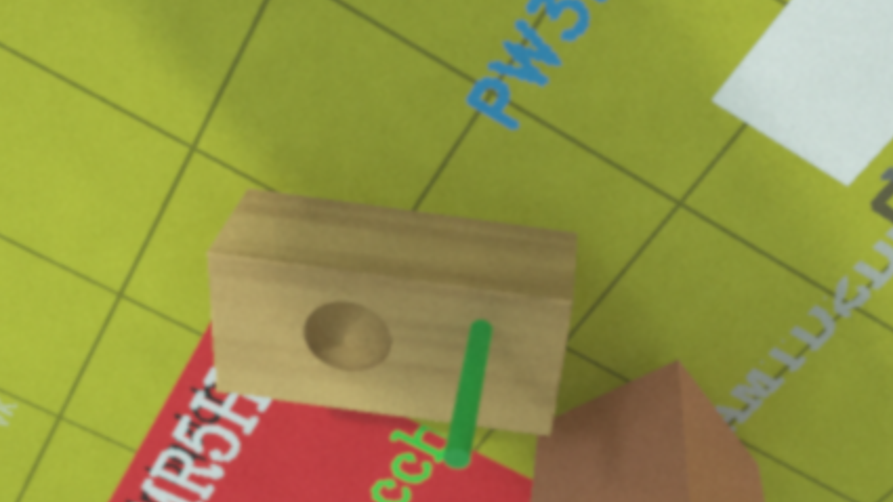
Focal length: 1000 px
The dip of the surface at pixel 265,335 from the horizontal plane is 0 degrees.
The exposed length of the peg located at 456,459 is 3 centimetres.
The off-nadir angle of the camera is 34 degrees.
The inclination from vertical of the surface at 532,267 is 0 degrees.
